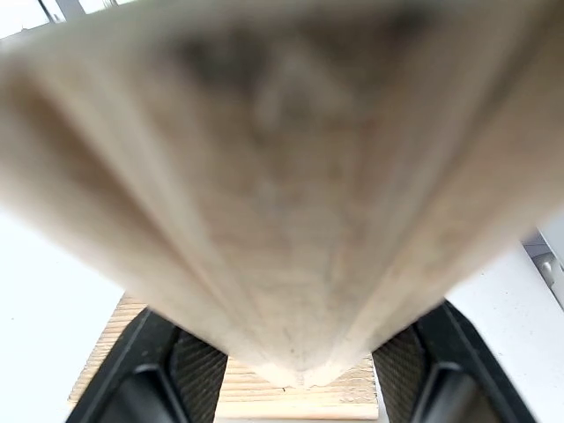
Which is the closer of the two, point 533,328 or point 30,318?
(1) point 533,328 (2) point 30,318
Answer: 1
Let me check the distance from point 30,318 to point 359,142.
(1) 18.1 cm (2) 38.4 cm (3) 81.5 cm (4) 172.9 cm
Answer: 2
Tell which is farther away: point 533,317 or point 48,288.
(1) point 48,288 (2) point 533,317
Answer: 1
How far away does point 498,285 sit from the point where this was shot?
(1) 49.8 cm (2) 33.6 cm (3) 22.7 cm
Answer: 3
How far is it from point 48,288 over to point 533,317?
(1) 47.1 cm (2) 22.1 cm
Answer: 1
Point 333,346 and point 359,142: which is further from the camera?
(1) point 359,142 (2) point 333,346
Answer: 2
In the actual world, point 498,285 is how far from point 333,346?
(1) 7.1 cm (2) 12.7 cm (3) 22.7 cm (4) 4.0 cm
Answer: 3
